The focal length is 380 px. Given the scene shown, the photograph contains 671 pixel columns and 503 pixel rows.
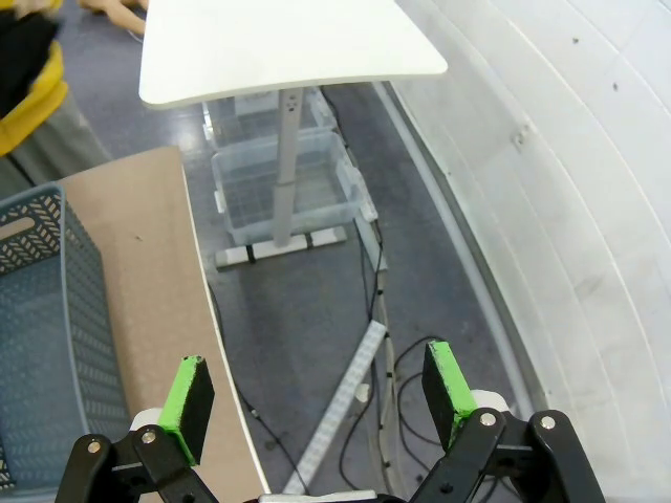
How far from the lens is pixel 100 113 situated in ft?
5.22

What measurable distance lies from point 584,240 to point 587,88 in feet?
1.42

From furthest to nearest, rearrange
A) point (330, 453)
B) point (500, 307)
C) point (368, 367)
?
point (500, 307) > point (368, 367) > point (330, 453)

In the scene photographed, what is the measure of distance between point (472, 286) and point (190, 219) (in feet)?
4.16

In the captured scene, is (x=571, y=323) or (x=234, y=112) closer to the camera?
(x=571, y=323)

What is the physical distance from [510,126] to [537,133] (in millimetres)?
127

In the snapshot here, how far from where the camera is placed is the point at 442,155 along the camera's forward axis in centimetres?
157.1

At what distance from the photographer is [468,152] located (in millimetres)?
1392

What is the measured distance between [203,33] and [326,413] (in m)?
1.14

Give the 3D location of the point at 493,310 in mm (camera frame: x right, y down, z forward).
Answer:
(625, 194, 1421)

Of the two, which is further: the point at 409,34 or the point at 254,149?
the point at 254,149

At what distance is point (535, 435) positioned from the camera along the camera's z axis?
8.3cm

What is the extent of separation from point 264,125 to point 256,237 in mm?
598

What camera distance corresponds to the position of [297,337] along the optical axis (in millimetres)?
1309

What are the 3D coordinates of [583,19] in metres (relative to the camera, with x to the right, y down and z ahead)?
(0.644, -0.631, 0.688)

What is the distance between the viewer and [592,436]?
97.5 cm

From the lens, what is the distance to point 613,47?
2.102ft

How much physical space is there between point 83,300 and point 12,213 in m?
0.14

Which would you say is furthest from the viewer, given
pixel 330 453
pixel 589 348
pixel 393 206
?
pixel 393 206

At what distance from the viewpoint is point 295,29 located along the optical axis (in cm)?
65.9

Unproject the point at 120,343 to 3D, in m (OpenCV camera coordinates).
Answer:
(-0.246, 0.093, 0.380)

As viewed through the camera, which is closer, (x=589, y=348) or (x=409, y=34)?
(x=409, y=34)

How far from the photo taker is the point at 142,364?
37.6 centimetres
